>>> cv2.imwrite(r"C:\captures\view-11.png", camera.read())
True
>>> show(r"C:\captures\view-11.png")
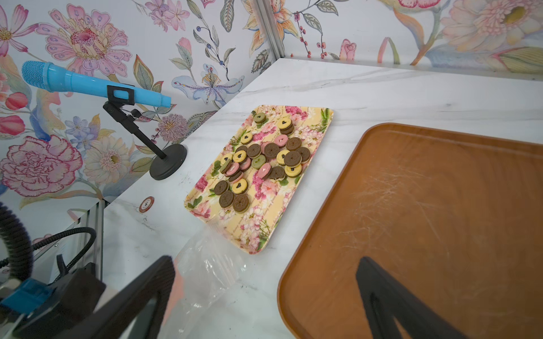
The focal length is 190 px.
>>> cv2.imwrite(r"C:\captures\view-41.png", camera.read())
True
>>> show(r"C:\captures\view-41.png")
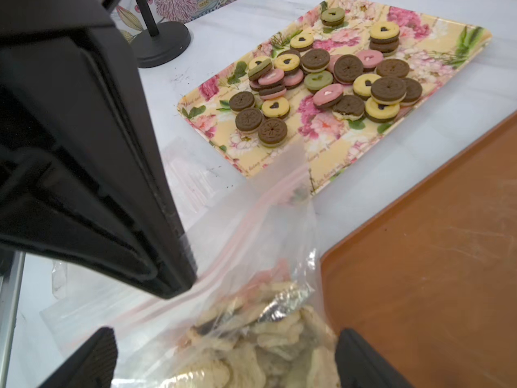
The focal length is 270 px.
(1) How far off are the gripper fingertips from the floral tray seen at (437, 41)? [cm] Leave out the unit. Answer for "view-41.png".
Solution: 38.8
